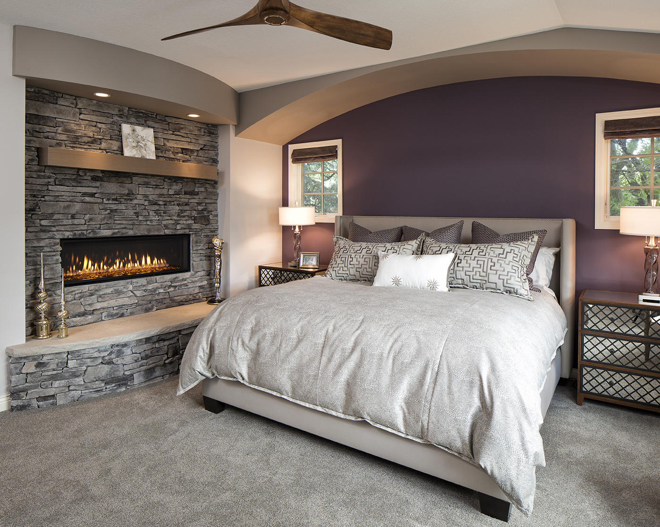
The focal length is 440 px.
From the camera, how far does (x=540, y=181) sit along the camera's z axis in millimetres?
3734

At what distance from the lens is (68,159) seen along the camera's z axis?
3.36 m

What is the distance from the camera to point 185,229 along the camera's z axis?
4.50m

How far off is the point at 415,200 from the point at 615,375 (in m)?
2.27

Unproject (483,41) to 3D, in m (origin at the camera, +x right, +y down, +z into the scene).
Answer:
(1.12, -1.63, 3.25)

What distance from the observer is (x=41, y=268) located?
333 centimetres

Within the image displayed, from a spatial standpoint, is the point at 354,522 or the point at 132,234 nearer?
the point at 354,522

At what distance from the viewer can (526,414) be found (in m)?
1.75

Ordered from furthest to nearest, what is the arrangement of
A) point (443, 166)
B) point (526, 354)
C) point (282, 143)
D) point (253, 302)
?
point (282, 143)
point (443, 166)
point (253, 302)
point (526, 354)

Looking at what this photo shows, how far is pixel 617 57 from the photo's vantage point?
296 centimetres

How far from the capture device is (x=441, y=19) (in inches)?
114

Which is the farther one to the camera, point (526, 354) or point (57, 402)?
point (57, 402)

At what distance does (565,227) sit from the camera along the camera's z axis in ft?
11.2

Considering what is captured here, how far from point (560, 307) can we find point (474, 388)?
1.80 m

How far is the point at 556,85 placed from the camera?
3.61 meters

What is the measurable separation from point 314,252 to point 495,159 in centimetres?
211

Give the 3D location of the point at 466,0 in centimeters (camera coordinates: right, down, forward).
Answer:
(81, -156, 262)

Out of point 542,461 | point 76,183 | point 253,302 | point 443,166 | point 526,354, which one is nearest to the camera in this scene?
point 542,461

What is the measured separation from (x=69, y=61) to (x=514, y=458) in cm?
369

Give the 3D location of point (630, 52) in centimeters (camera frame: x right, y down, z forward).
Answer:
(191, -135, 282)

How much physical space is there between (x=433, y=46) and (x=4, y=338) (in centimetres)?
373

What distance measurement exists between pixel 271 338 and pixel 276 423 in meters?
0.63

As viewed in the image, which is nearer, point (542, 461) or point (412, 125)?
point (542, 461)
